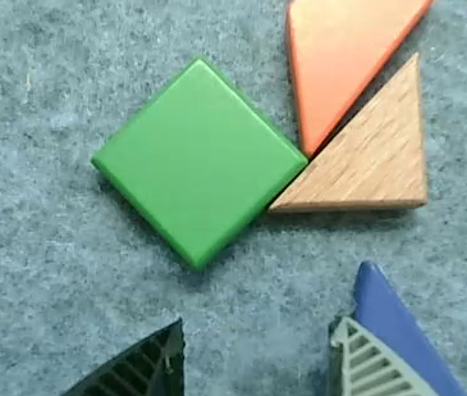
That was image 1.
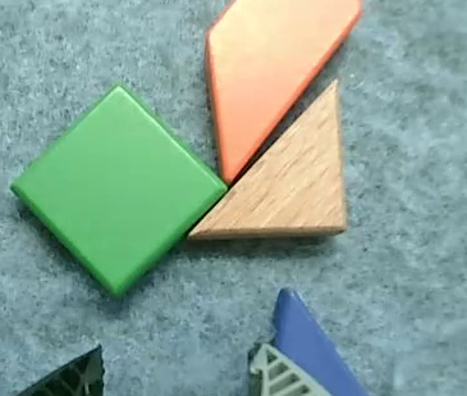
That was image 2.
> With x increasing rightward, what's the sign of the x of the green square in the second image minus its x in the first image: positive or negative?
negative
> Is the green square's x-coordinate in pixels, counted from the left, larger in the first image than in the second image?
yes
